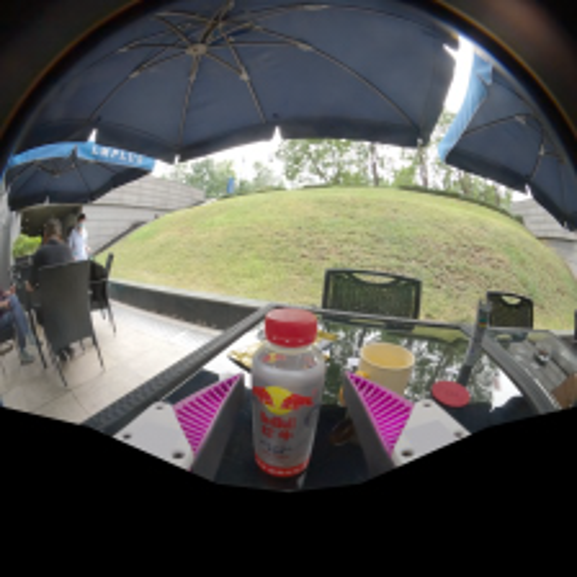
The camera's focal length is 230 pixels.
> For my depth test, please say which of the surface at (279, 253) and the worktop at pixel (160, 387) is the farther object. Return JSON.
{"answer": "surface at (279, 253)"}
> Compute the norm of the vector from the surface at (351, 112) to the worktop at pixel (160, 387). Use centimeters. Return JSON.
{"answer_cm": 200.7}
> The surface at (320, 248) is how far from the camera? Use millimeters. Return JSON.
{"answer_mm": 3621}
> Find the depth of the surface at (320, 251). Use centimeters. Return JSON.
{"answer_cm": 357.0}
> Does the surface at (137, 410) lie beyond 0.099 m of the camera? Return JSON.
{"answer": true}
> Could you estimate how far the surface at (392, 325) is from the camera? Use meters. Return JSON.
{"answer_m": 0.707}
